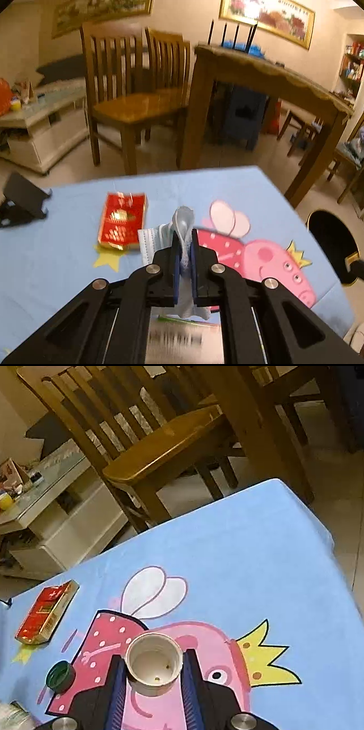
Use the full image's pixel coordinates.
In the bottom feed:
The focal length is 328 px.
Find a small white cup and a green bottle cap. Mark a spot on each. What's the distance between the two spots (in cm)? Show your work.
Small white cup: at (152, 664), depth ≈ 12.5 cm
Green bottle cap: at (60, 677), depth ≈ 29.3 cm
Offset across the image ≈ 10.6 cm
Depth offset = 29.3 - 12.5 = 16.8 cm
Total distance = sqrt(offset across the image^2 + depth offset^2) = sqrt(10.6^2 + 16.8^2) = 19.9 cm
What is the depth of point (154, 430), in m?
1.148
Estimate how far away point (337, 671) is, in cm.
17.0
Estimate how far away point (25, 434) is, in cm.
326.1
